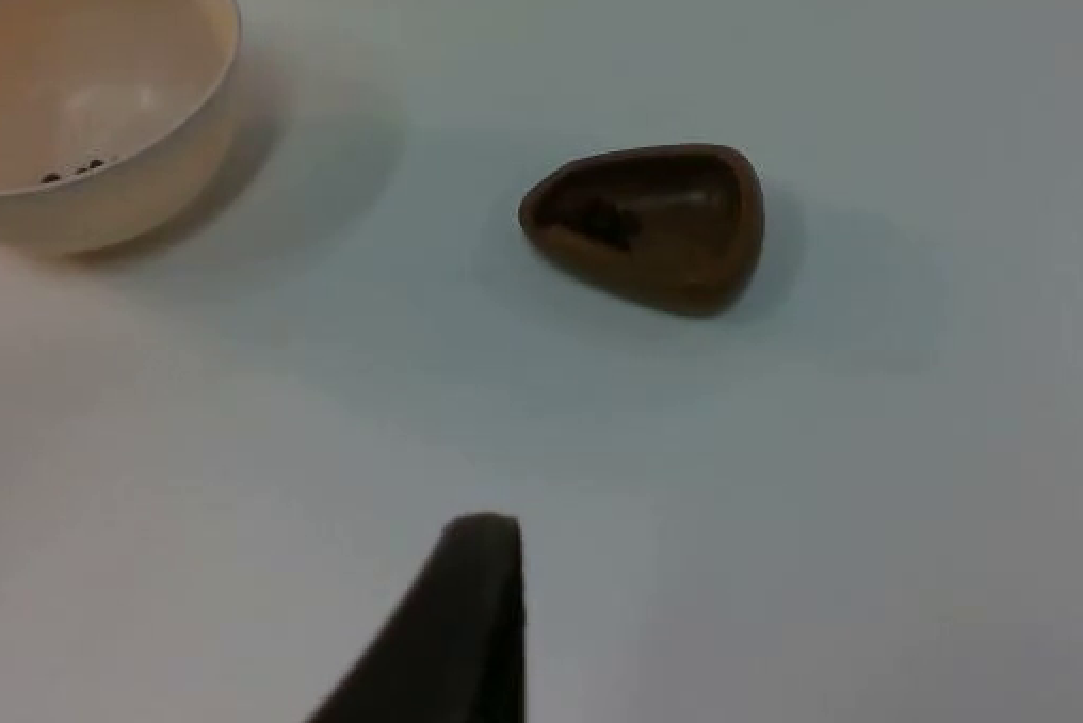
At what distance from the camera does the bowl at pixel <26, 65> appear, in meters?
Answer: 0.563m
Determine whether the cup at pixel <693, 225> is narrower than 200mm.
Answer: Yes
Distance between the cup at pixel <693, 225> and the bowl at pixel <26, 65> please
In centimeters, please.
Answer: 29.6cm
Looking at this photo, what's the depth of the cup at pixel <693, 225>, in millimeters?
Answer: 508mm
